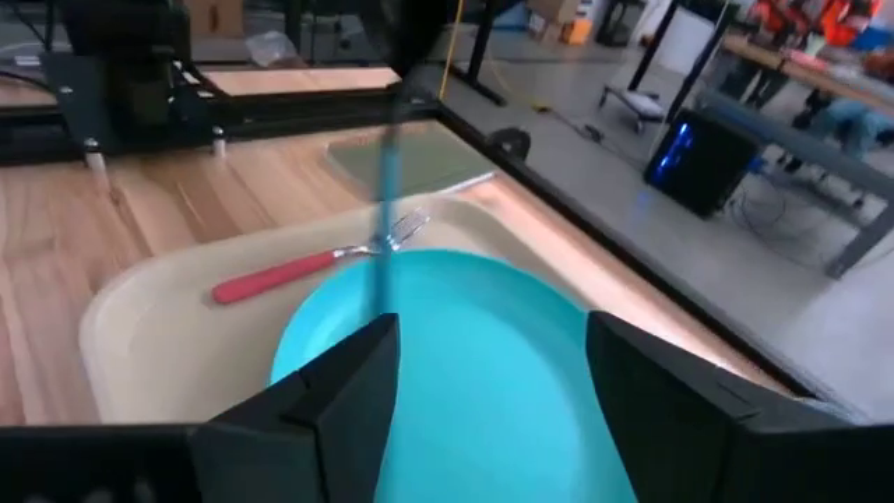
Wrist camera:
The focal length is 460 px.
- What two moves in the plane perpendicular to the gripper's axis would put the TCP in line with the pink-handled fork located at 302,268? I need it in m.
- 0.135 m left and 0.085 m down
